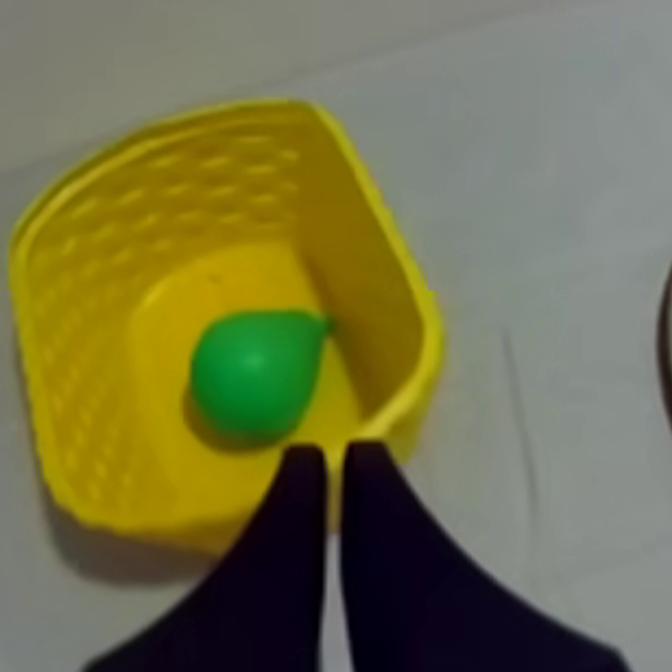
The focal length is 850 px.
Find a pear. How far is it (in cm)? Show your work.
Pixel: (256, 367)
Edges: (259, 310), (259, 444)
Apparent size = 444 - 310 = 134 px
True size ≈ 7.3 cm
Depth = focal length · true size / apparent size = 850 · 7.3 / 134 = 46.3 cm
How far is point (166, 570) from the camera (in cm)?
44.1
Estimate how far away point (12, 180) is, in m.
0.635
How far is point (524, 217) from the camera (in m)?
0.539
